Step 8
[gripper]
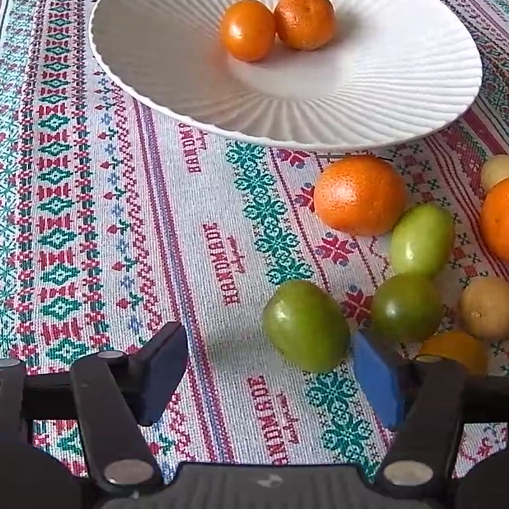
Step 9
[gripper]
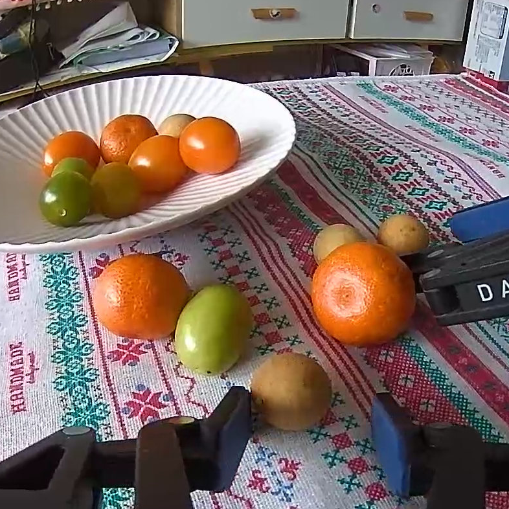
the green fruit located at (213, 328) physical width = 2.7 centimeters
